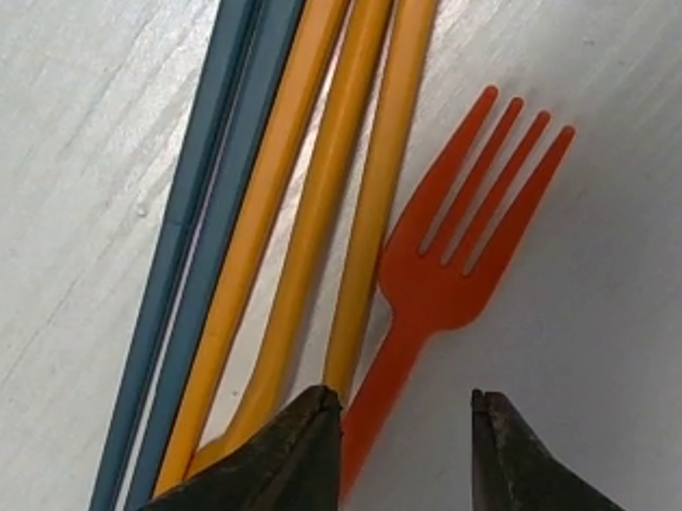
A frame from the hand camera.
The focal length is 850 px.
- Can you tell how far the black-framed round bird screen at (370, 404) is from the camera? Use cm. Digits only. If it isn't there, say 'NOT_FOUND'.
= NOT_FOUND
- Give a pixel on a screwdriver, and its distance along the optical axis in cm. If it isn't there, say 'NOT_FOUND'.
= NOT_FOUND
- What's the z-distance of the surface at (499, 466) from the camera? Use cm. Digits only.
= 10.2
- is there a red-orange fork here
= Yes
